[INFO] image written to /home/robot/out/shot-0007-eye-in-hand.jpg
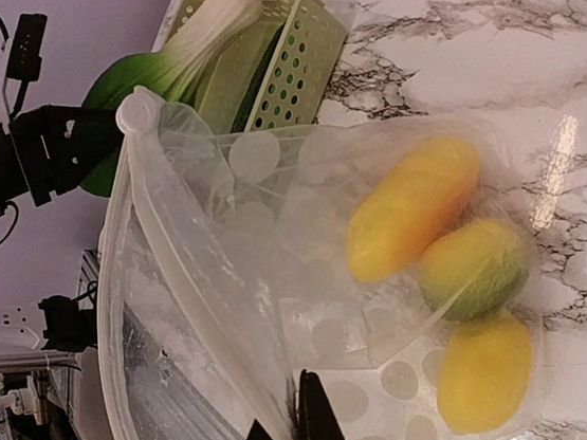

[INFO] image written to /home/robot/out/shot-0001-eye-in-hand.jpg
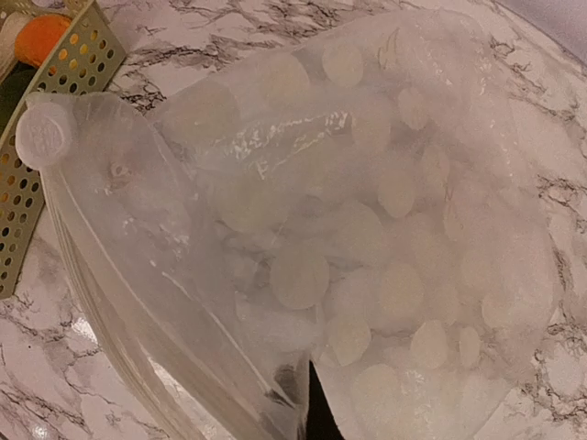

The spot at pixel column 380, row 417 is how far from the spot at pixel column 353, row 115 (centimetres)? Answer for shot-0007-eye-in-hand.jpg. 26.0
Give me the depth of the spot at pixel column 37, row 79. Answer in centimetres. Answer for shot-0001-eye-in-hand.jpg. 16.1
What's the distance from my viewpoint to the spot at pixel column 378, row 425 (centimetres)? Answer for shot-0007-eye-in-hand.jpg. 25.7
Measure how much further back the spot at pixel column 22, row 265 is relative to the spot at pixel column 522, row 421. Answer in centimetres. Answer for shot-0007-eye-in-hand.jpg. 42.1
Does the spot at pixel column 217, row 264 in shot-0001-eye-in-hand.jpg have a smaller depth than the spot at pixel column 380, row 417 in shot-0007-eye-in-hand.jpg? yes
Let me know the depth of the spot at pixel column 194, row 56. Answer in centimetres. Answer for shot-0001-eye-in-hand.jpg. 24.8
